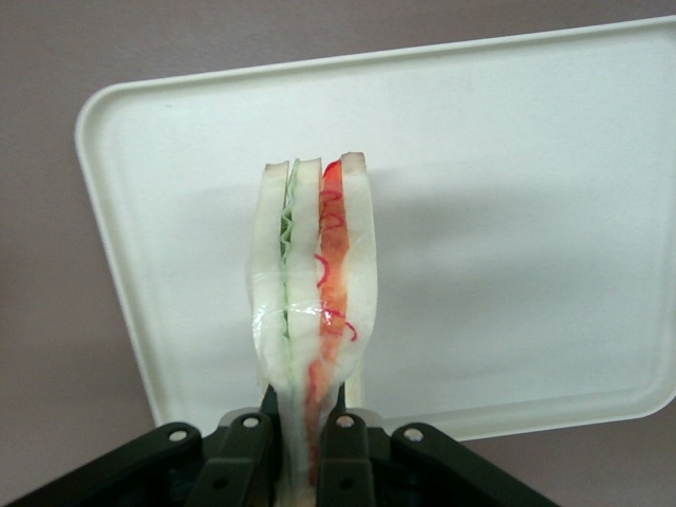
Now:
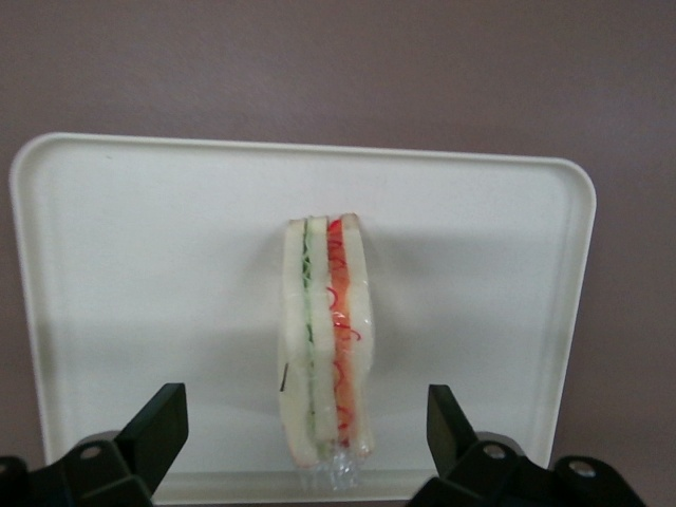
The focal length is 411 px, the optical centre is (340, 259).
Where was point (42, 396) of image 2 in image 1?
[144, 366]
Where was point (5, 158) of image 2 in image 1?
[67, 125]
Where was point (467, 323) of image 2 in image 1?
[575, 232]
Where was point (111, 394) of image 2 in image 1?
[208, 357]
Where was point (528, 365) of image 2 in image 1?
[648, 271]
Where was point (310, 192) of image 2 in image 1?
[386, 109]
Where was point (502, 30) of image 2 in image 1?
out of view
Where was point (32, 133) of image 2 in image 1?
[87, 93]
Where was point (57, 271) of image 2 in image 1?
[136, 237]
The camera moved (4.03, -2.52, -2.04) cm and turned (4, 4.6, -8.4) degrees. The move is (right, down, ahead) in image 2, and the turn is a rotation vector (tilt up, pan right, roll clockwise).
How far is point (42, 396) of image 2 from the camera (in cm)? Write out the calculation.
Same point in image 1: (144, 366)
Lens distortion: small
Without the rotation = (144, 366) rotated by (-4, -4.6, 8.4) degrees = (81, 368)
Disparity in x = 81 − 42 = 39 px
Pixels from centre = 81 − 340 = -259 px
Depth = (focal length × move right − pixels from centre × move ahead) ÷ disparity = (411 × 4.03 − (-259) × (-2.04)) ÷ 39 = (1656.33 − 528.36) ÷ 39 = 1127.97 ÷ 39 = 28.9 cm
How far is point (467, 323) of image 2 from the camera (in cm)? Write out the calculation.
Same point in image 1: (575, 232)
Lens distortion: small
Without the rotation = (575, 232) rotated by (-4, -4.6, 8.4) degrees = (533, 292)
Disparity in x = 533 − 467 = 66 px
Pixels from centre = 533 − 340 = 193 px
Depth = (focal length × move right − pixels from centre × move ahead) ÷ disparity = (411 × 4.03 − 193 × (-2.04)) ÷ 66 = (1656.33 − (-393.72)) ÷ 66 = 2050.05 ÷ 66 = 31.1 cm
